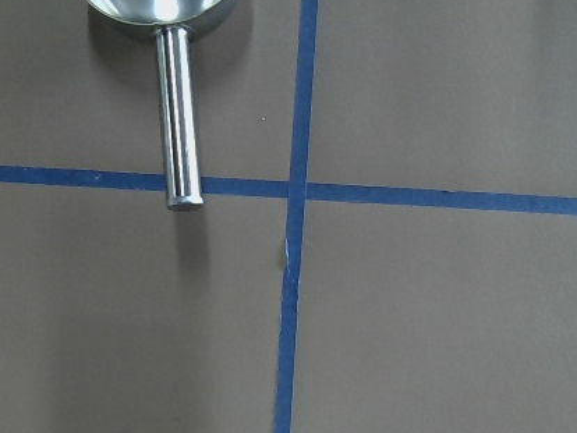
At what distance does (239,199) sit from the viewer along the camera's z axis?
0.379 metres

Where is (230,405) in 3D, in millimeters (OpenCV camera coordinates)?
(-34, 111, 370)

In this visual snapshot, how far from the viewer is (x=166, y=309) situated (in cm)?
37.4

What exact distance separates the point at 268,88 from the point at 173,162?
3.47 inches

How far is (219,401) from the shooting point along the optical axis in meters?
0.370

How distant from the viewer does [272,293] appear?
0.375 metres

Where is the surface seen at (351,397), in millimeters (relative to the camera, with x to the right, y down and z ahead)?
(37, 106, 371)

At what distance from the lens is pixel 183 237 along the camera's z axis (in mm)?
377

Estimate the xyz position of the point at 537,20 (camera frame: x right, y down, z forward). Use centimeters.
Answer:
(14.5, -11.5, 38.9)

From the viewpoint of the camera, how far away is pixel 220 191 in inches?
14.95

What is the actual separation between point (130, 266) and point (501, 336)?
22.0 centimetres

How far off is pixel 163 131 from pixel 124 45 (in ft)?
0.279

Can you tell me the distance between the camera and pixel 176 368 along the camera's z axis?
14.61 inches

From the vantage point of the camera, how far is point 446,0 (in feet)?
1.279

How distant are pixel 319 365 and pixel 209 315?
71 millimetres

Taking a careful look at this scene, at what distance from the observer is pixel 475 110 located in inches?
15.15

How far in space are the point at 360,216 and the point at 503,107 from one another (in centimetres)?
10.5

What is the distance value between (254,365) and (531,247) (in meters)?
0.176
